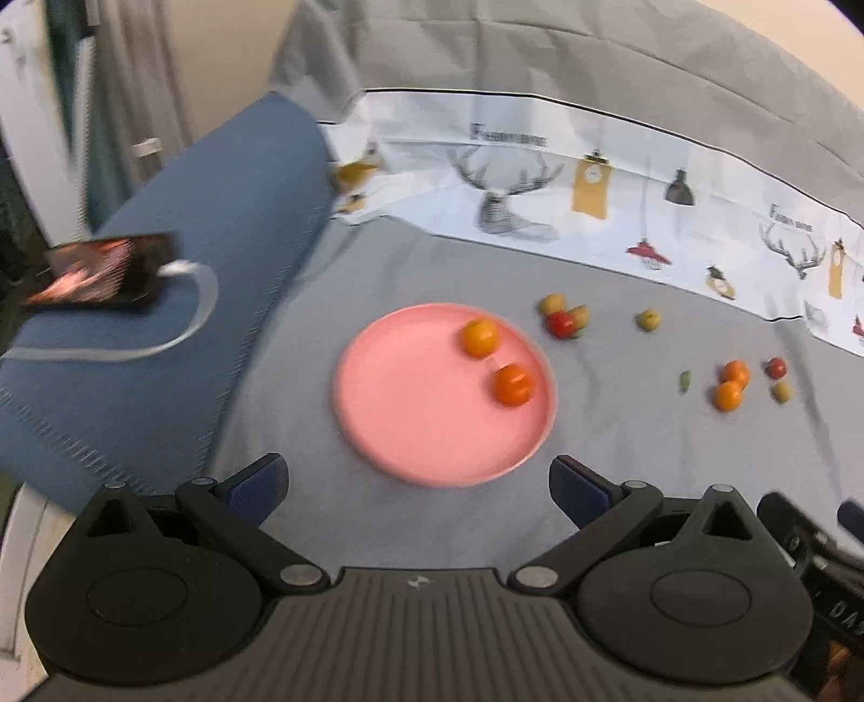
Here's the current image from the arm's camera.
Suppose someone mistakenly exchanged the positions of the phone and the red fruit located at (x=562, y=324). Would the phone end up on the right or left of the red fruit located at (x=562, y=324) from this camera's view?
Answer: right
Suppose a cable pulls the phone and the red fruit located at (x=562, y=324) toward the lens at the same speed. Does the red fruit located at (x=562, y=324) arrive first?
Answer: no
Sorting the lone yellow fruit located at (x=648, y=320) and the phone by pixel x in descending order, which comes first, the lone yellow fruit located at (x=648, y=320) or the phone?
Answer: the lone yellow fruit
